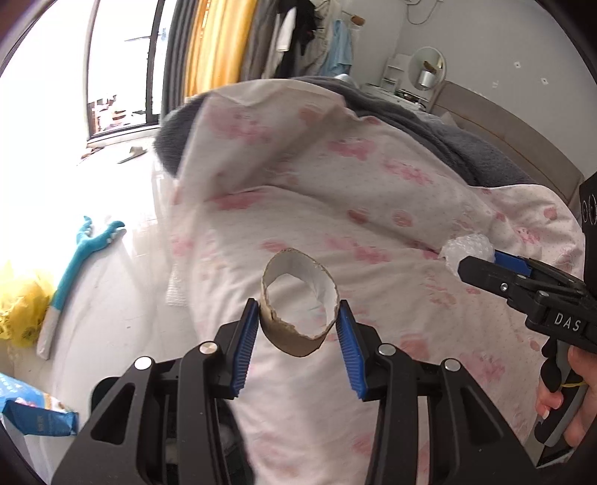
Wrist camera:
1. How far does the surface at <349, 169> lie from the point of view of this shot? Reply in plain English.
The surface at <349, 169> sits about 11.2 in away.
2. The surface at <225, 269> and the surface at <136, 254>: which one is nearer to the camera? Reply in plain English.
The surface at <225, 269> is closer to the camera.
3. How far is the surface at <378, 134> from where the picture was taken? Reply in plain English.
Roughly 12.0 in.
4. From this vantage point, how far off is the surface at <142, 302>? Reply in plain English.
That's 22.6 in.
5. What distance separates the surface at <188, 154> from the camera? Reply in plain English.
Maybe 8.9 in.
6. Is the camera more than 19 in away from the surface at <252, 225>? (Y/N)
N
7. How far from the surface at <378, 134> is the surface at <225, 269>? Reply in plain English.
11.4 in
